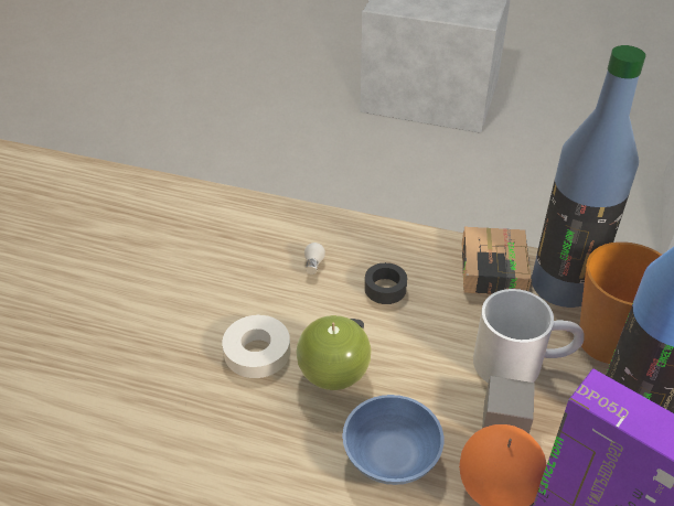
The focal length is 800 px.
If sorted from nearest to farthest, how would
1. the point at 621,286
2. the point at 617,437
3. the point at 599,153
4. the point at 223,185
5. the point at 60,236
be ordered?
the point at 617,437 < the point at 599,153 < the point at 621,286 < the point at 60,236 < the point at 223,185

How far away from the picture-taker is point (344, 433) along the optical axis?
0.751 metres

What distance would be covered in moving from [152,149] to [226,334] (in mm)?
1942

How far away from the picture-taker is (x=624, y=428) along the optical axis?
57.1 centimetres

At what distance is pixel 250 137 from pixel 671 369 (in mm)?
2175

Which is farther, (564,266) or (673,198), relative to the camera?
(673,198)

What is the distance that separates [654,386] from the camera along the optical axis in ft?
2.336

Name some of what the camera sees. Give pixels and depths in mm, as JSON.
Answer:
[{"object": "box", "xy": [494, 260], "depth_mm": 920}, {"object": "bulb", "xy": [313, 257], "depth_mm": 939}, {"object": "cube", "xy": [509, 404], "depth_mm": 760}]

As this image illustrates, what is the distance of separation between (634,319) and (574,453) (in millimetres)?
146

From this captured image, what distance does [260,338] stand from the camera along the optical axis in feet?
2.862

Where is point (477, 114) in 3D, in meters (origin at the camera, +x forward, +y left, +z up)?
(2.687, -0.471, 0.468)

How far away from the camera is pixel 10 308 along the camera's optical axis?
0.910 meters

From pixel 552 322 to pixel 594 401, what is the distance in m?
0.208

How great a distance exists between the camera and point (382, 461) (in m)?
0.760

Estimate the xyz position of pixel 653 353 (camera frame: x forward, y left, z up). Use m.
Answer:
(0.689, -0.273, -0.087)

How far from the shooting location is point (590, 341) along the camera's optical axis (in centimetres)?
84.0

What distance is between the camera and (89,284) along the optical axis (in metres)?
0.936

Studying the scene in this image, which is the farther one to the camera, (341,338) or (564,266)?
(564,266)
